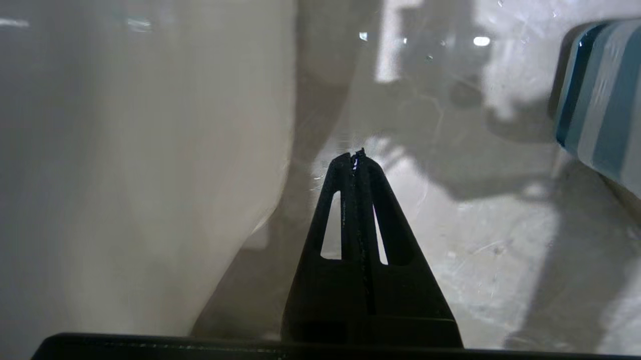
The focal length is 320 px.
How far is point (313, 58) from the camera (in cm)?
29.7
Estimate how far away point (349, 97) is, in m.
0.30
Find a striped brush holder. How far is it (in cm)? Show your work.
Location: (598, 100)
Edge pixels: (597, 22), (597, 171)
Apparent size = 171 − 22 = 149 px
Actual size ≈ 11.1 cm
Depth = focal length × actual size ÷ apparent size = 320 × 11.1 ÷ 149 = 23.8 cm
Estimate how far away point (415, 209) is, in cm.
34.0
